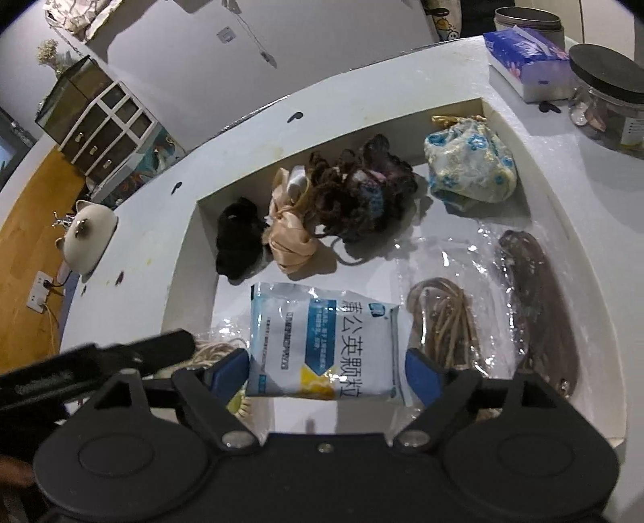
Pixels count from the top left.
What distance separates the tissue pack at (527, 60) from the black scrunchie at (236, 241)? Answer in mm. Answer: 358 mm
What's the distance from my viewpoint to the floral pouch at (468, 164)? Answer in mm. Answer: 182 mm
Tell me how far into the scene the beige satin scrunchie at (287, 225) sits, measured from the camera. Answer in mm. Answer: 241 mm
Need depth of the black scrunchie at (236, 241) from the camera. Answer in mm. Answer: 271 mm
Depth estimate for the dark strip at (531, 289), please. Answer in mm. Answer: 157 mm
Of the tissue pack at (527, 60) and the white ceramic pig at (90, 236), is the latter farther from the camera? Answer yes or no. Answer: yes
